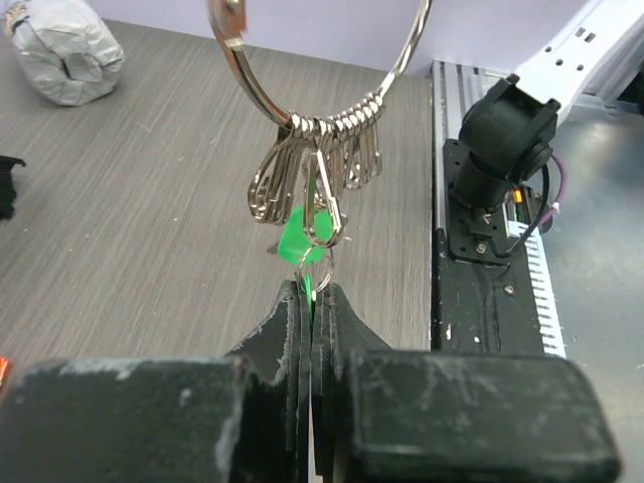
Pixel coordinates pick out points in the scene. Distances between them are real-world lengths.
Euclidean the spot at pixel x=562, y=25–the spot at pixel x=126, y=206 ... 0.68 m
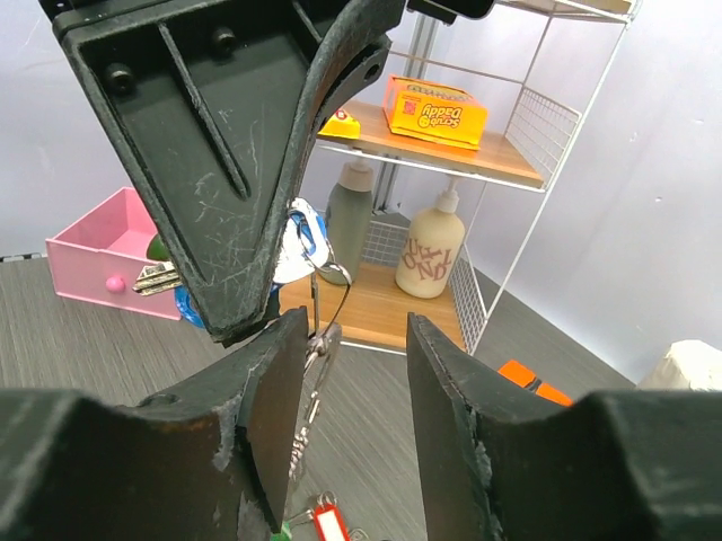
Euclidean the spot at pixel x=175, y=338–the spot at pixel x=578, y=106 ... 0.63 m
